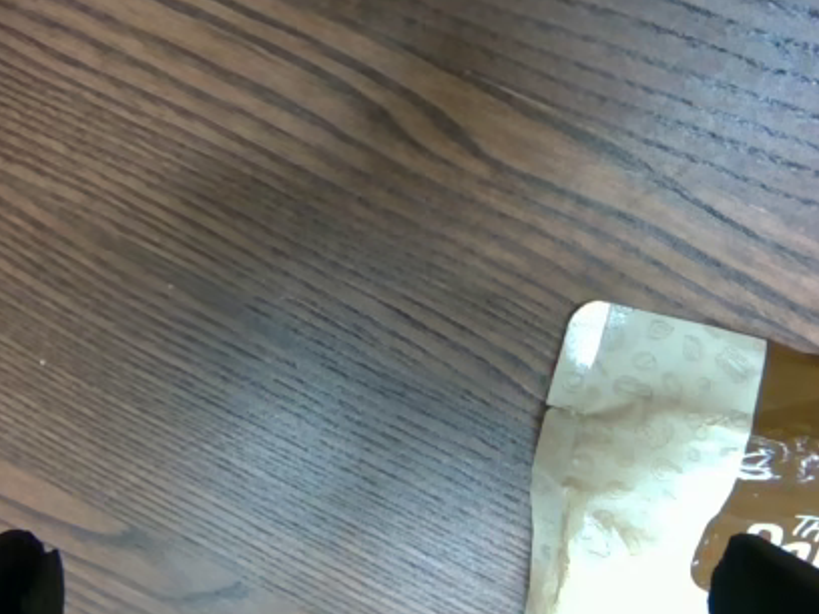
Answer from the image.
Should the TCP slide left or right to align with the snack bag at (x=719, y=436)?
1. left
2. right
2.

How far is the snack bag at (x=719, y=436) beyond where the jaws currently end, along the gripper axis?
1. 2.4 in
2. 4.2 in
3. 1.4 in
1.

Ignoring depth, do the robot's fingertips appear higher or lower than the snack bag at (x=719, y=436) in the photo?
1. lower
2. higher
1.

